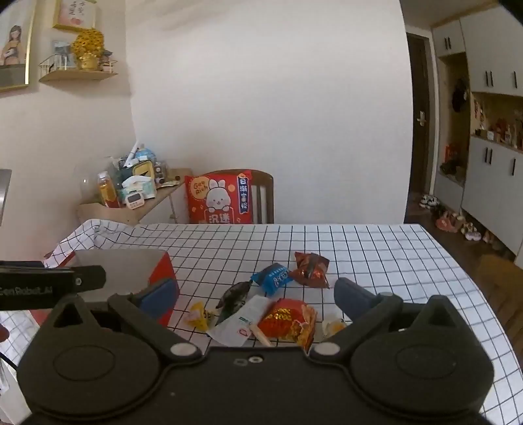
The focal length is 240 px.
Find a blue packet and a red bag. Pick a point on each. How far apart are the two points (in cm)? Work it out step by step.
Blue packet: pixel (273, 276), depth: about 46.4 cm
Red bag: pixel (216, 198), depth: about 121.7 cm
Gap in the image plane: about 32.9 cm
Depth gap = 121.7 - 46.4 = 75.3 cm
Straight-line distance = sqrt(gap in the image plane^2 + depth gap^2) = sqrt(32.9^2 + 75.3^2) = 82.2 cm
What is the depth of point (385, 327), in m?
0.069
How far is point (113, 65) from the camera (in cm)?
84.2
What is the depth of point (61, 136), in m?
0.722
